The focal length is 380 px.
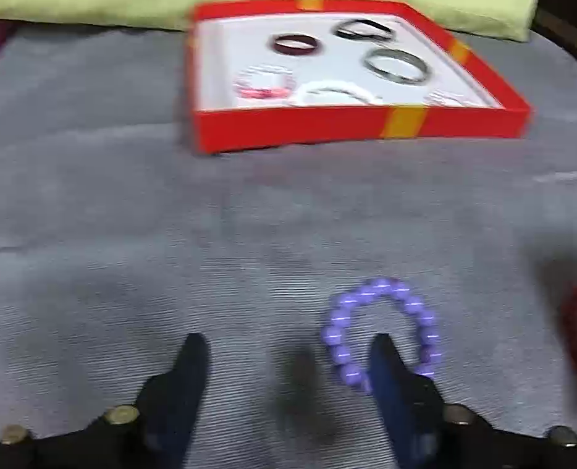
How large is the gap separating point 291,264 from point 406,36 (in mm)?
354

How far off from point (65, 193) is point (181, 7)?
0.29 metres

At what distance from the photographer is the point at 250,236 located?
19.6cm

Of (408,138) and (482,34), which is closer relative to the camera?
(408,138)

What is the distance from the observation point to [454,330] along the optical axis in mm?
165

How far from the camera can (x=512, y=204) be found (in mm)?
222

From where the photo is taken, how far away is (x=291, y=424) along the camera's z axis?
140 millimetres

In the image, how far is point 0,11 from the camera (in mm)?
298

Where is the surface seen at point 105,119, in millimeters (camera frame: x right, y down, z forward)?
(-145, -92, 266)

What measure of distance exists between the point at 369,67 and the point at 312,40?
0.241 ft

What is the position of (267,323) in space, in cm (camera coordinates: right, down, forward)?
(-0.9, 4.0, 16.6)

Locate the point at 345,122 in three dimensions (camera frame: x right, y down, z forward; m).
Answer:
(0.037, -0.073, 0.238)

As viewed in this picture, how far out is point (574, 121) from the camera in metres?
0.33

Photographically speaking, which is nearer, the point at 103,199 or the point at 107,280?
the point at 107,280

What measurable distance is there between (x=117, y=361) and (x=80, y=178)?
0.438 feet

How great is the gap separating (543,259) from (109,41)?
0.48 meters

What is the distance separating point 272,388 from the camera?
148 mm

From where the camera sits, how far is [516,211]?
0.22 meters

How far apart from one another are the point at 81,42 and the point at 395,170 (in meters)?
0.40

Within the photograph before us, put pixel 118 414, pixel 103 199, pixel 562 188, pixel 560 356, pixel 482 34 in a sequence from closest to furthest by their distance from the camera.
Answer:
pixel 118 414 < pixel 560 356 < pixel 103 199 < pixel 562 188 < pixel 482 34

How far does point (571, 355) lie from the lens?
0.16 meters

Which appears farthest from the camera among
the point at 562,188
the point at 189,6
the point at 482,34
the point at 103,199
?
the point at 482,34

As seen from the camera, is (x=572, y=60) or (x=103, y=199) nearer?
(x=103, y=199)
